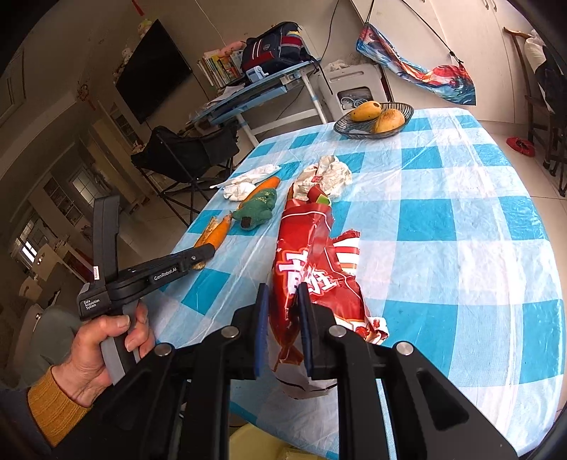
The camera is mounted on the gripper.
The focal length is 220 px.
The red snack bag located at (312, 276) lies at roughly 12.4 cm from the camera.
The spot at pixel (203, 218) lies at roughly 36.7 cm from the camera.
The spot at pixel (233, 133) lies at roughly 111.7 cm from the camera.
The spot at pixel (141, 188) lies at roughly 329.9 cm from the camera.
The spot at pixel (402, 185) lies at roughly 20.8 cm from the camera.
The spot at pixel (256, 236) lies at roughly 26.2 cm from the camera.
